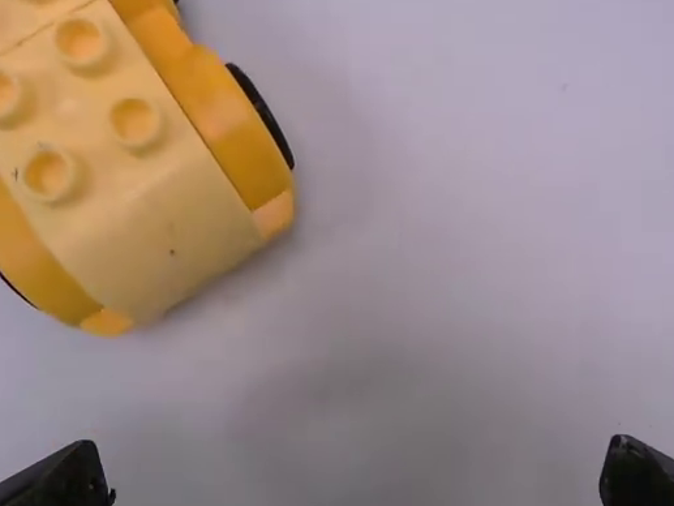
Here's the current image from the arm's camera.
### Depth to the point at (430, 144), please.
I'd estimate 5.2 inches.

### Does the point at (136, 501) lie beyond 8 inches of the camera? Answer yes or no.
No

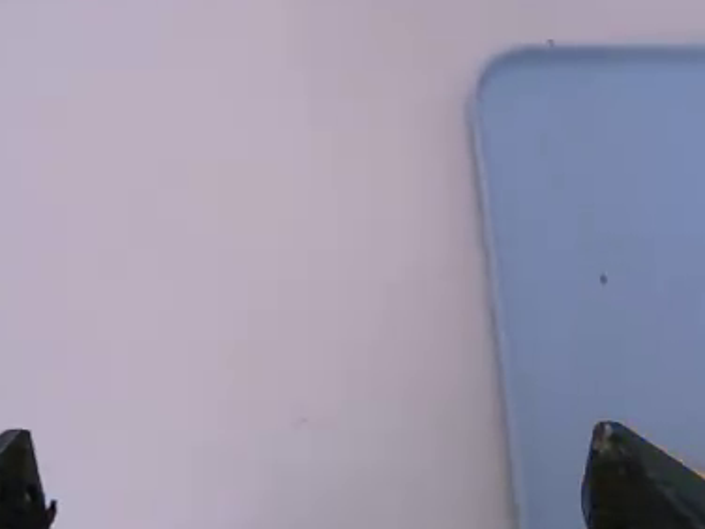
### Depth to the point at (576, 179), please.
I'd estimate 14.3 inches.

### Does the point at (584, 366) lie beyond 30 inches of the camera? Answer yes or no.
No

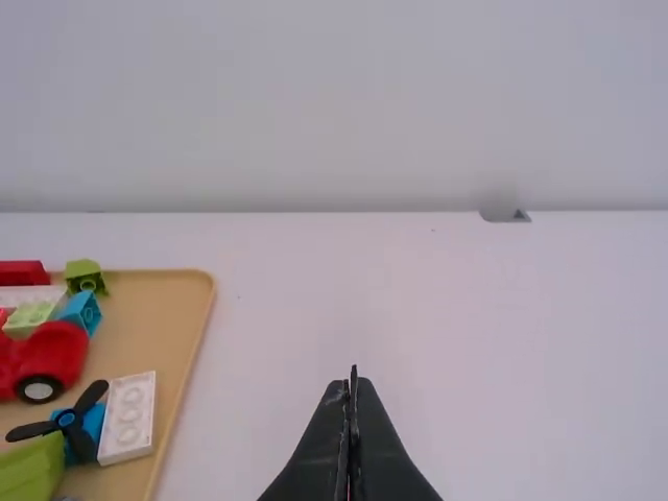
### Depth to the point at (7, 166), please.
I'd estimate 21.2 inches.

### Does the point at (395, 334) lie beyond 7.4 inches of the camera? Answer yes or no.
Yes

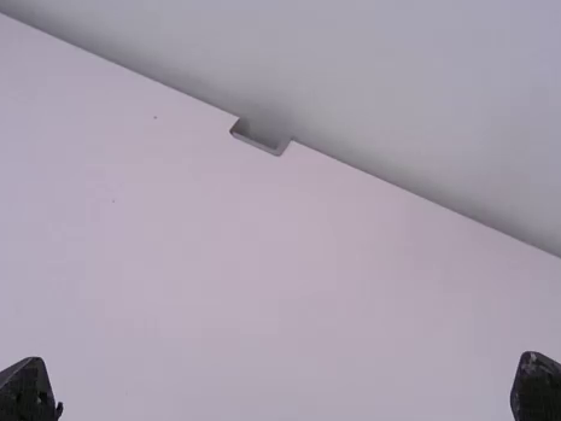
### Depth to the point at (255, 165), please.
I'd estimate 19.8 inches.

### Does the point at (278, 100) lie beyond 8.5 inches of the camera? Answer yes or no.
Yes

